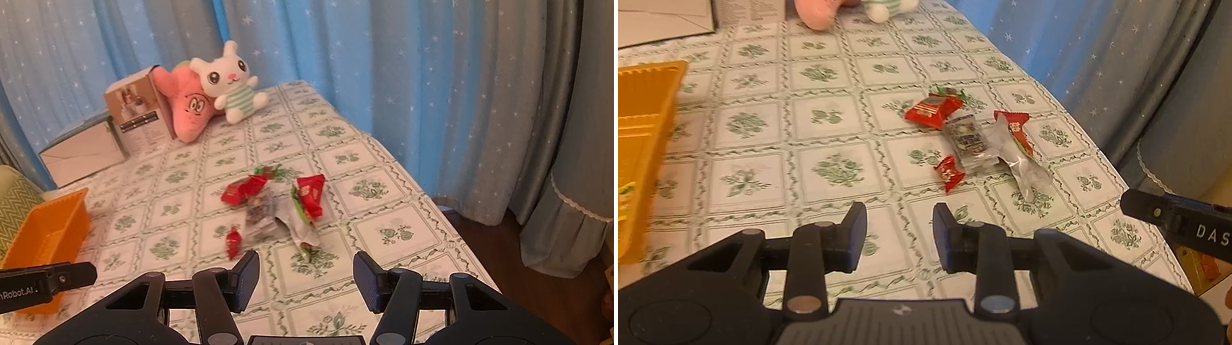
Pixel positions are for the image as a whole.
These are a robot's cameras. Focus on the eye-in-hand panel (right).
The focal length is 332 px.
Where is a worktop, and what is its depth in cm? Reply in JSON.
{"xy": [830, 133], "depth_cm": 38.2}
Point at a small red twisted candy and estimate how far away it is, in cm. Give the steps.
Pixel: (949, 171)
Opposite edges: (941, 160), (957, 186)
Apparent size = sqrt((957 - 941)**2 + (186 - 160)**2) = 31 px
Real size ~ 3.2 cm
Depth = focal length * real size / apparent size = 332 * 3.2 / 31 = 34.3 cm
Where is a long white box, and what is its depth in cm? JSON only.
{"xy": [651, 7], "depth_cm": 43.1}
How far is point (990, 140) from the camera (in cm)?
38.2
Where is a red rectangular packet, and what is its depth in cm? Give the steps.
Pixel: (932, 111)
Opposite edges: (923, 99), (945, 121)
Apparent size = sqrt((945 - 923)**2 + (121 - 99)**2) = 31 px
Real size ~ 3.8 cm
Depth = focal length * real size / apparent size = 332 * 3.8 / 31 = 40.7 cm
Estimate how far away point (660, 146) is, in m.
0.286
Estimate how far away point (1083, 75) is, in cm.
109.5
